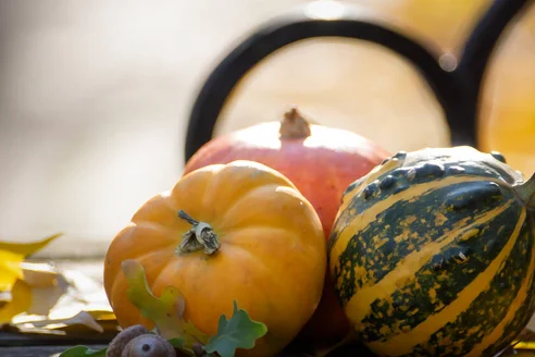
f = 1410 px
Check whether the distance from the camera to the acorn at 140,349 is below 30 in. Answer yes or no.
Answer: Yes
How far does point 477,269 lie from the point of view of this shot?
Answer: 23.8 in
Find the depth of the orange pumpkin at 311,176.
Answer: 27.8 in
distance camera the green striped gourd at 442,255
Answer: 23.8 in
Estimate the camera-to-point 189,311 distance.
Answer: 24.3 in
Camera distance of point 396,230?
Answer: 24.3 in
